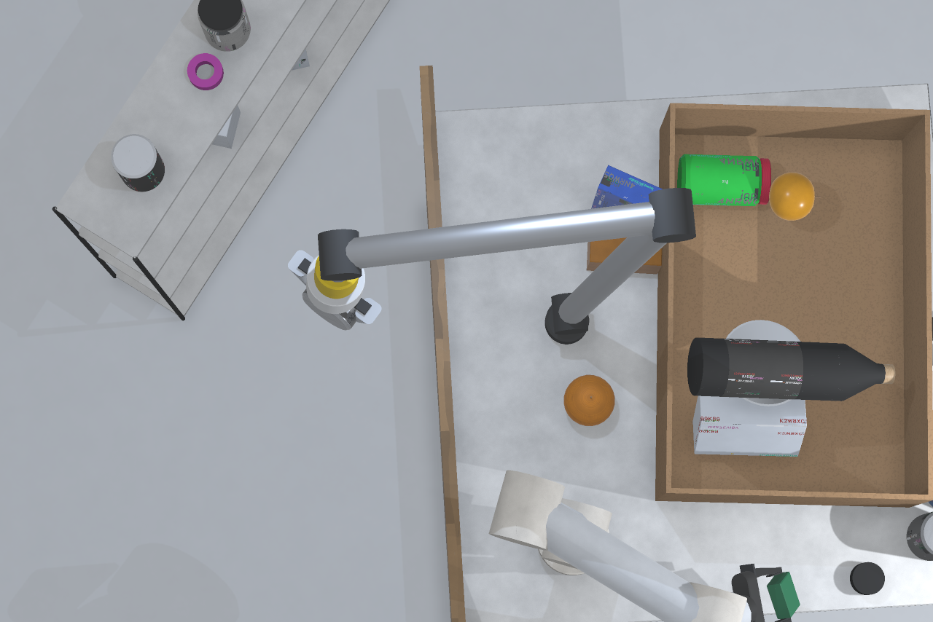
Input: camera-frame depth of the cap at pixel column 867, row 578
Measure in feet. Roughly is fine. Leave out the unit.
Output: 11
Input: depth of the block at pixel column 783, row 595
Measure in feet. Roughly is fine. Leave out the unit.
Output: 11
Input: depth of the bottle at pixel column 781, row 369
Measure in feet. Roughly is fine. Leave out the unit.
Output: 10
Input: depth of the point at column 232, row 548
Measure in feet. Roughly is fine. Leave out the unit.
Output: 13
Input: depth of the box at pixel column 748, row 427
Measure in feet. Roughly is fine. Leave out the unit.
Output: 11
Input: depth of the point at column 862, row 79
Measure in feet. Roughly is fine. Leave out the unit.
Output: 14
